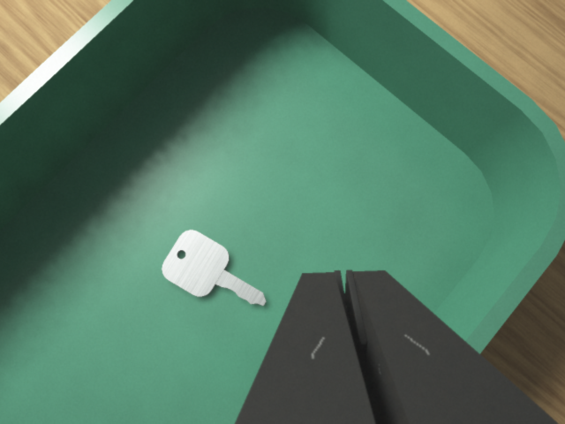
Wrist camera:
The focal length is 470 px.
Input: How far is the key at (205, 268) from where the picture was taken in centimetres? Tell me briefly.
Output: The camera is 20.6 centimetres from the key at (205, 268).
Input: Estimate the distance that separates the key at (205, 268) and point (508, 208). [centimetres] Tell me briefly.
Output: Just about 13.2 centimetres.
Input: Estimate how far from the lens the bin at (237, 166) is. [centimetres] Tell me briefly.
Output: Estimated at 21.7 centimetres.
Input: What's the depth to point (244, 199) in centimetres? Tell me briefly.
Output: I'd estimate 21.4 centimetres.
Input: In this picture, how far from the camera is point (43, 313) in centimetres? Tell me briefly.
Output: Depth: 20.5 centimetres.
